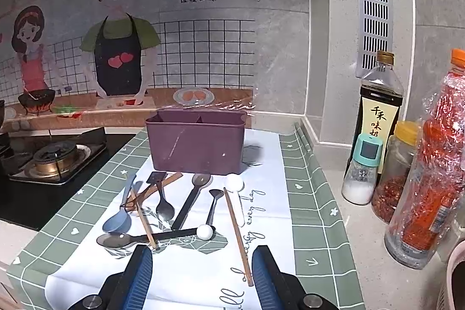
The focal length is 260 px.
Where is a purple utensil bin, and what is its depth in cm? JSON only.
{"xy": [187, 140], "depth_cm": 48.1}
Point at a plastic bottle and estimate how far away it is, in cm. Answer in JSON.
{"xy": [423, 211], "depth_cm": 23.6}
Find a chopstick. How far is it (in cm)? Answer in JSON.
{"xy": [244, 256], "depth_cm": 32.3}
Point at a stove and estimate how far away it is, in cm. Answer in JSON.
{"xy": [20, 178], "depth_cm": 50.8}
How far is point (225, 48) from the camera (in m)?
0.62
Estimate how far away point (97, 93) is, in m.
0.76
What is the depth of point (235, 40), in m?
0.61
